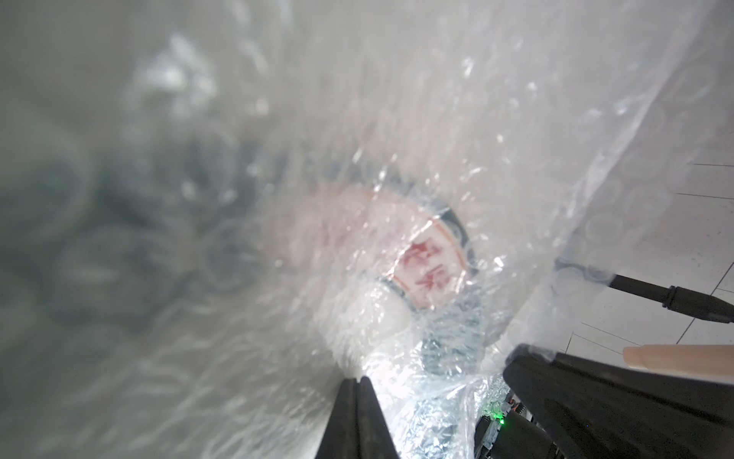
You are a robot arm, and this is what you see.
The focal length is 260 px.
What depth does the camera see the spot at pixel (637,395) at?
9.4 centimeters.
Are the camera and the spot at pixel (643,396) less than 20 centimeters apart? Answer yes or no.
Yes.
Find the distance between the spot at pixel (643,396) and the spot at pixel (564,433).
3.1 centimeters.
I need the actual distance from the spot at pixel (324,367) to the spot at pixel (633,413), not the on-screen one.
11.2 centimeters.
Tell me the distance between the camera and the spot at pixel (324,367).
8.0 centimeters.
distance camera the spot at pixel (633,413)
9.2 centimeters.
